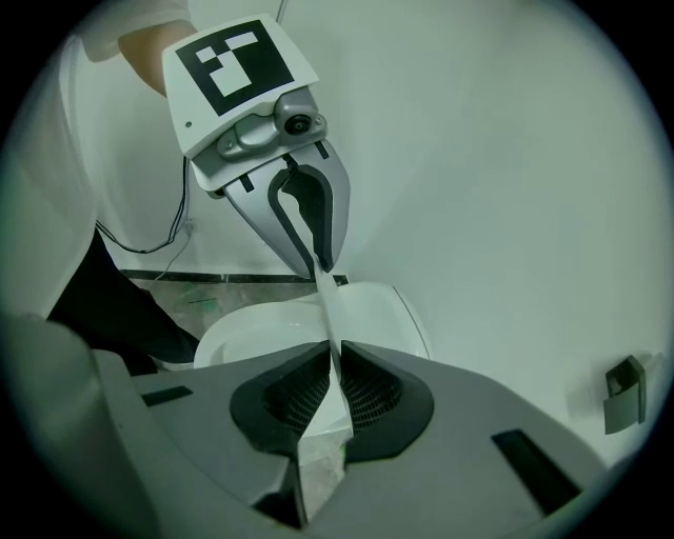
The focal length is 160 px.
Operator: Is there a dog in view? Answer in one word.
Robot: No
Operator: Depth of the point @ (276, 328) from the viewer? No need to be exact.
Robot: I'd say 18 inches.
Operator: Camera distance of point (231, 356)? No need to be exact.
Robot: The depth is 15 inches.
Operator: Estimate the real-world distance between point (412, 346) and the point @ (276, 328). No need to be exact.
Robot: Roughly 15 inches.
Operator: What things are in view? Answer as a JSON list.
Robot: ["grippers", "black-and-white square marker", "small camera", "thin white strip", "white toilet", "person", "cables", "grey wall fixture", "wall", "floor"]
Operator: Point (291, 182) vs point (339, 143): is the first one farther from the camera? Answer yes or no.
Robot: no
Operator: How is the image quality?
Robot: It is a fairly clear fisheye view with dark corners and a slight greenish tint.
